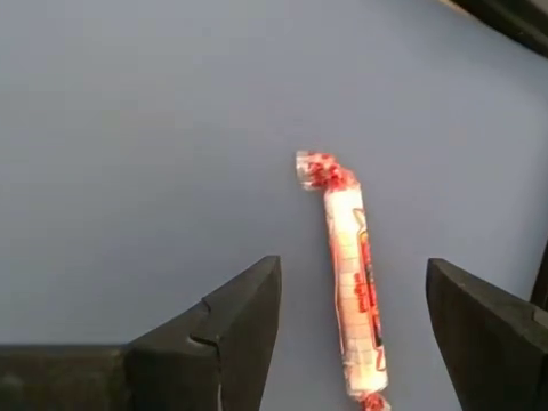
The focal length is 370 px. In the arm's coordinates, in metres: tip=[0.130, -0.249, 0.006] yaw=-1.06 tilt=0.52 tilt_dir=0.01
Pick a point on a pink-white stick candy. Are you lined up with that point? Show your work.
Pink-white stick candy: pixel (356, 274)
Spot straight below the gripper: (351, 268)
Gap right in the image ≈ 0.001 m
Gap up in the image ≈ -0.002 m
Image right, in the arm's axes = (cos(yaw), sin(yaw)) = (cos(-1.06), sin(-1.06)) = (0.489, -0.872)
Image up, in the arm's axes = (-sin(yaw), cos(yaw)) = (0.872, 0.489)
Move = gap right × image right + gap up × image up = 0.001 × (0.489, -0.872) + (-0.002) × (0.872, 0.489) = (-0.001, -0.002) m
New position = tip + move = (0.130, -0.249) + (-0.001, -0.002) = (0.129, -0.251) m
Distance to move = √((-0.001)² + (-0.002)²) = 0.002 m
Lined up (within 0.02 m)? 0.002 < 0.02, so yes
